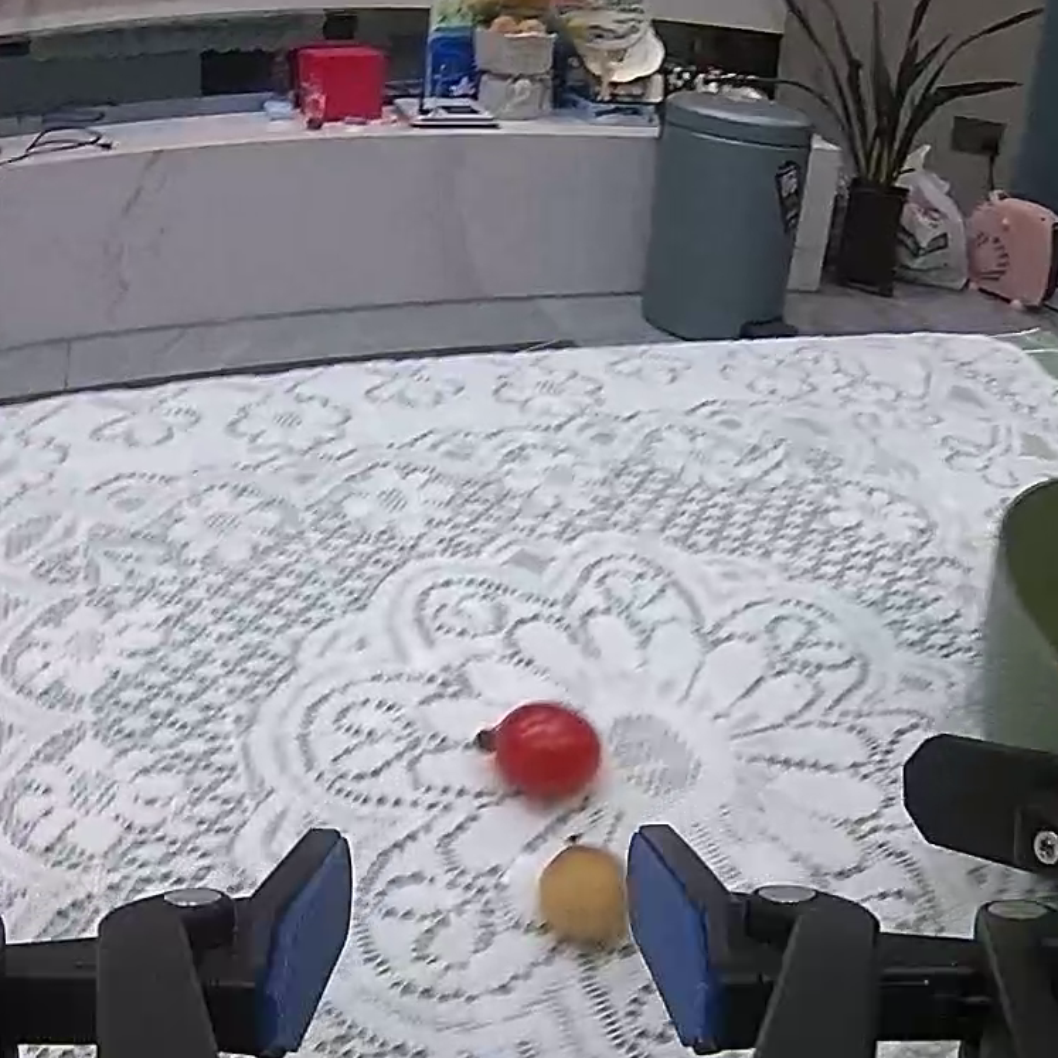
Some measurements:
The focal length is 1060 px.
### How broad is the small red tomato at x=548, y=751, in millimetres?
approx. 30 mm

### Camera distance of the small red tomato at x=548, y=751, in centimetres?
approx. 31.1 cm

